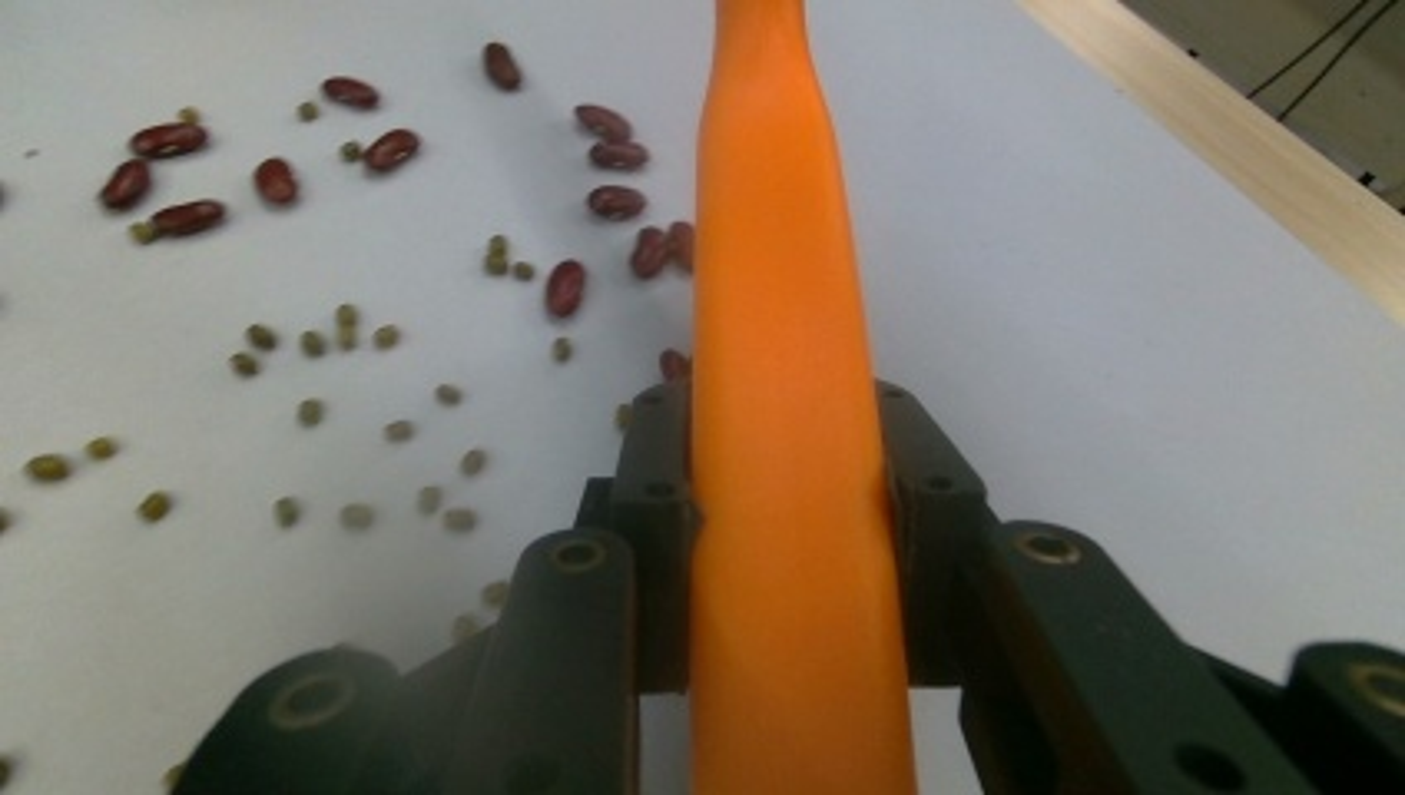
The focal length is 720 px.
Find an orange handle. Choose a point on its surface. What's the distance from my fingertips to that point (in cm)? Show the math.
Where the fingertips would meet: pixel (758, 437), depth ≈ 11.2 cm
Orange handle: pixel (796, 674), depth ≈ 7.0 cm
Ahead = object depth − fingertip depth = 7.0 − 11.2 = -4.2 cm
Right of the fingertips ≈ 0.1 cm
Down from the fingertips ≈ 2.1 cm
Distance = √(ahead² + right² + down²) = √((-4.2)² + 0.1² + 2.1²) = 4.7 cm
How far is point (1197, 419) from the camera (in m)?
0.183
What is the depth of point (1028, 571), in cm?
6.5
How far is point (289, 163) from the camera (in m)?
0.177
